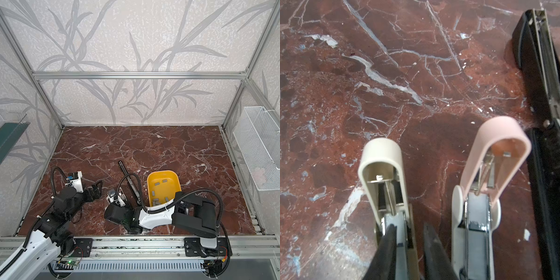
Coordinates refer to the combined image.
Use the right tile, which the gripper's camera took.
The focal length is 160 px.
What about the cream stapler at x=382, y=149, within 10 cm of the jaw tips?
yes
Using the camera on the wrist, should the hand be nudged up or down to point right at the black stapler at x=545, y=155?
up
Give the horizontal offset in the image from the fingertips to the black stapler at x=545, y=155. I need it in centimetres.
right: 11.5
